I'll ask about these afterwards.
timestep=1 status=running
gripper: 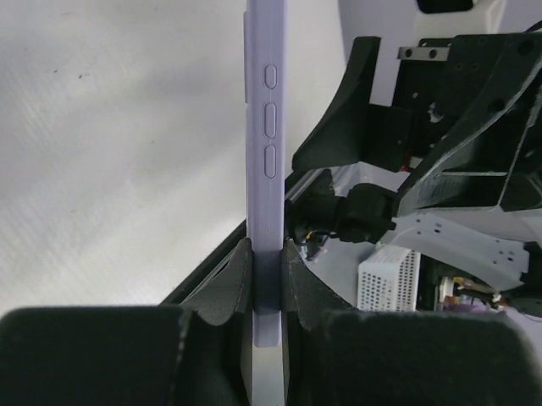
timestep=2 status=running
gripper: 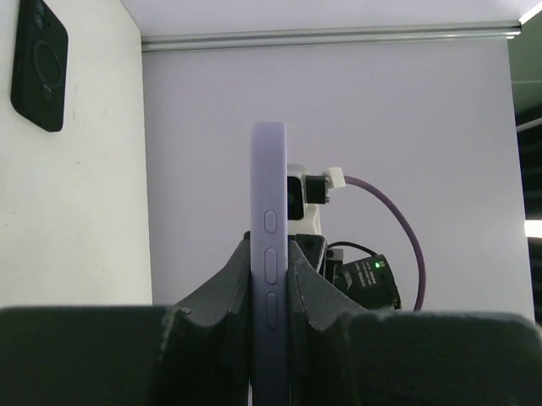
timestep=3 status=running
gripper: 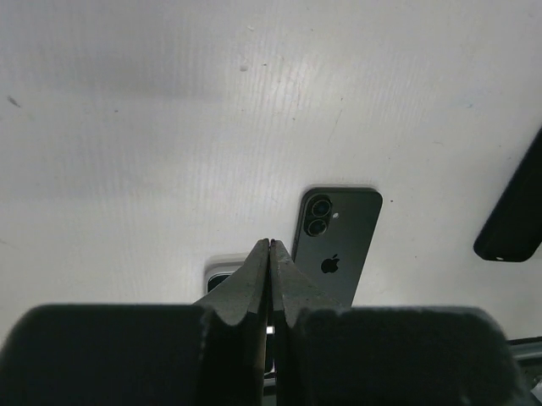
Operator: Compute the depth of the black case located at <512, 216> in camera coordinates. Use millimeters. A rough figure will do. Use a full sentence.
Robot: The depth of the black case located at <512, 216> is 324 millimetres.
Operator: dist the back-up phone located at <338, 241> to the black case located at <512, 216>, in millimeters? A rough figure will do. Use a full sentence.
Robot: The distance of the back-up phone located at <338, 241> from the black case located at <512, 216> is about 186 millimetres.
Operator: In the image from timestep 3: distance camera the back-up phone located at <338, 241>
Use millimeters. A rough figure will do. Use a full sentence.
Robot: The back-up phone located at <338, 241> lies at roughly 285 millimetres from the camera.
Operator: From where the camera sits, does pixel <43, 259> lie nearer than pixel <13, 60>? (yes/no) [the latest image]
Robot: no
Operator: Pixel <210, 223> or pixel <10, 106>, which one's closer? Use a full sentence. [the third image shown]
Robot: Out of pixel <10, 106> and pixel <210, 223>, closest to the camera is pixel <10, 106>.
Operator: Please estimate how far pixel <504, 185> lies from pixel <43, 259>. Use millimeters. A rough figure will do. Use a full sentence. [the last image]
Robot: Measured in 3D, the distance from pixel <504, 185> to pixel <43, 259> is 395 millimetres.
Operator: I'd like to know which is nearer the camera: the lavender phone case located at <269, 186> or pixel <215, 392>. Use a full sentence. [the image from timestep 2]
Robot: Of the lavender phone case located at <269, 186> and pixel <215, 392>, the shallower in depth is pixel <215, 392>.
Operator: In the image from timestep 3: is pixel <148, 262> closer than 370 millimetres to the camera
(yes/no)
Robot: yes
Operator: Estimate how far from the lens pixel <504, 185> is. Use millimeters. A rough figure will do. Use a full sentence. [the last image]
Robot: Seen from the camera, pixel <504, 185> lies at a depth of 312 millimetres.
